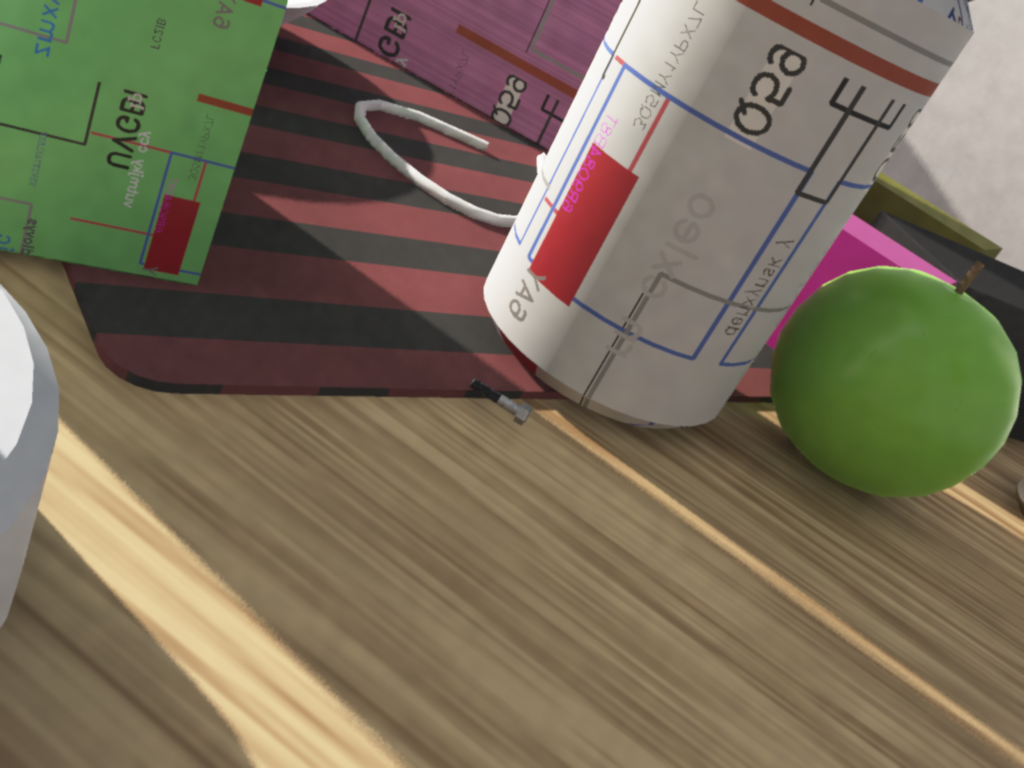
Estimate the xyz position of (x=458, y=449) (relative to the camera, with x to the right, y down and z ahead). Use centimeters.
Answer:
(-1.3, 1.5, 22.8)

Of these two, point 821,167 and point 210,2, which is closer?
point 210,2

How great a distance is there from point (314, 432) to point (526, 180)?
0.737 ft

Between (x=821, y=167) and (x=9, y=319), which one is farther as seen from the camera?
(x=821, y=167)

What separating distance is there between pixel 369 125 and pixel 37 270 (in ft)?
0.573

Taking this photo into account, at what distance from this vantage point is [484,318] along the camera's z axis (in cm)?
28.4

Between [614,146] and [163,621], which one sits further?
[614,146]

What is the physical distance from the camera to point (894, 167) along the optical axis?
10.892ft

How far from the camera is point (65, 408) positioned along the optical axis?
0.600 feet

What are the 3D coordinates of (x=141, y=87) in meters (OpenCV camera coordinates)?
(-0.075, -0.060, 0.198)

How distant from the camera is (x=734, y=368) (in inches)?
10.40

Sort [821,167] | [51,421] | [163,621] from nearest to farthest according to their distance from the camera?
[51,421] → [163,621] → [821,167]

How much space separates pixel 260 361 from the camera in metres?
0.218

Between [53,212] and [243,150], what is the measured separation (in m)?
0.107

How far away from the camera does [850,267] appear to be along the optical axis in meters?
0.349

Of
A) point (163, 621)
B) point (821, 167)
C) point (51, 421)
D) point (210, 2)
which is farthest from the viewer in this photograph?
point (821, 167)

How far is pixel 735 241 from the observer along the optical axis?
0.235 meters

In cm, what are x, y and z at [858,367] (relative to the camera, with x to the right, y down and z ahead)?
(9.6, -0.5, 27.0)

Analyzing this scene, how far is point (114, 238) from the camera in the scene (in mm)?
216

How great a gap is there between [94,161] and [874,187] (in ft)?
1.204

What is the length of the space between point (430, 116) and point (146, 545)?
0.922 feet

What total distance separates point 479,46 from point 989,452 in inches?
11.34

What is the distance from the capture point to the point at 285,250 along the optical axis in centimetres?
26.5
